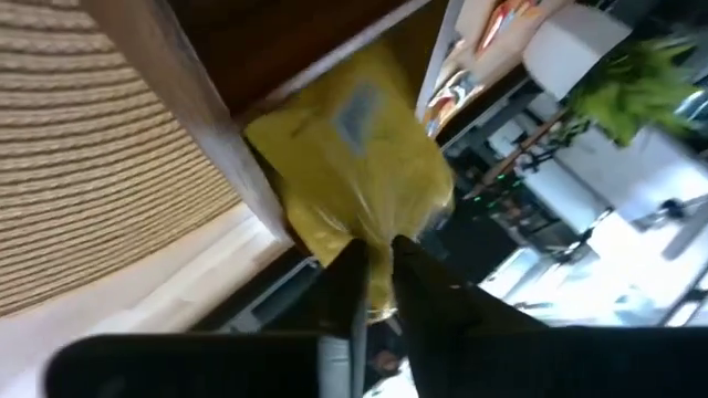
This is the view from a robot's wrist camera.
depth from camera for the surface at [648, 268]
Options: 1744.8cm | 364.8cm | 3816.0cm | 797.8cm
364.8cm
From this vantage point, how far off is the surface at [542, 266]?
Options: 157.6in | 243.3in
157.6in
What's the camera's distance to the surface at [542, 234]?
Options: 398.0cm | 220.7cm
398.0cm
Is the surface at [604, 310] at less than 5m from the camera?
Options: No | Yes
Yes
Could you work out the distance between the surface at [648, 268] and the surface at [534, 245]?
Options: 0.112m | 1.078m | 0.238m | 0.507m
1.078m
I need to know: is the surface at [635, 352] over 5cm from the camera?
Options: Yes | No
No
